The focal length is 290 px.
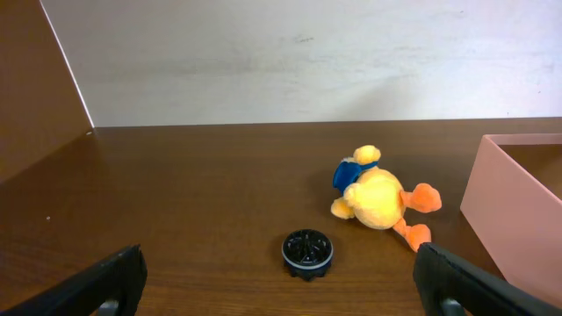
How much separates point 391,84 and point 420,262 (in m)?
0.53

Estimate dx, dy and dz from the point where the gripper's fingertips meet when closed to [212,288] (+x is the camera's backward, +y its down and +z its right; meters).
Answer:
(-0.186, 0.095, -0.069)

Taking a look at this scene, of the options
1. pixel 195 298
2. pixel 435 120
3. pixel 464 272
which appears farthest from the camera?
pixel 435 120

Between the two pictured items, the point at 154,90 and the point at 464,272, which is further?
the point at 154,90

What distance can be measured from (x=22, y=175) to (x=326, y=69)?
1.945 feet

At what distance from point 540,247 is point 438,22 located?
0.42m

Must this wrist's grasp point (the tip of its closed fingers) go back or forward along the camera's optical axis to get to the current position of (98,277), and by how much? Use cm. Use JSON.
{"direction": "back", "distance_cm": 2.3}

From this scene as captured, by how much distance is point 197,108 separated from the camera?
634 mm

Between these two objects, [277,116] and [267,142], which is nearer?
[267,142]

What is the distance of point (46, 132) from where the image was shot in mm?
567

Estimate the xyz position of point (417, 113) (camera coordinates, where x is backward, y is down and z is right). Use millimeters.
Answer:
(-591, -94, 282)

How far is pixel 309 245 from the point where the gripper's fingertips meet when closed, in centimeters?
20.4

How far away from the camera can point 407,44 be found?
0.53 meters

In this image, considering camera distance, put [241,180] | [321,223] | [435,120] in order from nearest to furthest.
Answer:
1. [321,223]
2. [241,180]
3. [435,120]

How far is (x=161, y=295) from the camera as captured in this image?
278 millimetres

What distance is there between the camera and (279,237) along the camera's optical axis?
0.34m

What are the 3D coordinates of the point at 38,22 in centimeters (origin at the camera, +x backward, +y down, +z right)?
(-55.2, -26.7, -47.7)

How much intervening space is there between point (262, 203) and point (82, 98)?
1.779 feet

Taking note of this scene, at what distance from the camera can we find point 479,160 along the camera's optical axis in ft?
1.04

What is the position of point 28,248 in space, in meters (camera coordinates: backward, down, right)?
(-0.347, 0.111, -0.312)

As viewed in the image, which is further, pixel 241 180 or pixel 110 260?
pixel 241 180

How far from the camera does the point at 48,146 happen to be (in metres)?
0.57

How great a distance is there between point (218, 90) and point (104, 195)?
299 mm

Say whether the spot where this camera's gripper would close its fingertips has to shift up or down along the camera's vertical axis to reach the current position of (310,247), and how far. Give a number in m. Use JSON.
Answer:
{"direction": "down", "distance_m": 0.056}

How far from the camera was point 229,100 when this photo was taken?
61.7 centimetres

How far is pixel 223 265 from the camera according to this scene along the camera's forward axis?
305 millimetres

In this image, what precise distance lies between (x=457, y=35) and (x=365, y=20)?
6.55 inches
